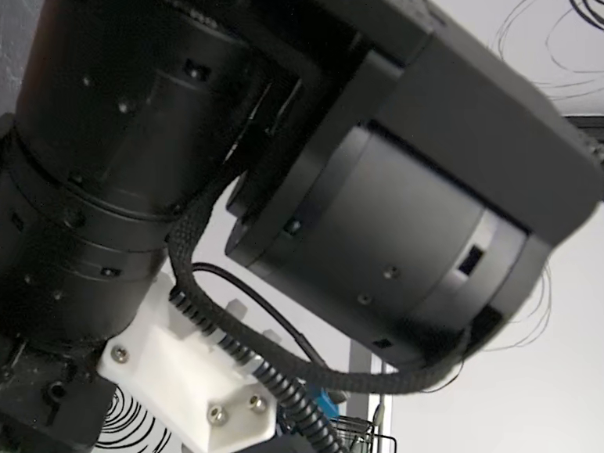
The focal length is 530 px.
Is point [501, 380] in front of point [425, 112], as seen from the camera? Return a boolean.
False

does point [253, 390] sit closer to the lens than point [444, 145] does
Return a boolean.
False

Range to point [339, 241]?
122 millimetres.

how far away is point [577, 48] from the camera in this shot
744 millimetres.

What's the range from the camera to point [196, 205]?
139 millimetres.

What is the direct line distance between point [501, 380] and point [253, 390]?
635 millimetres.

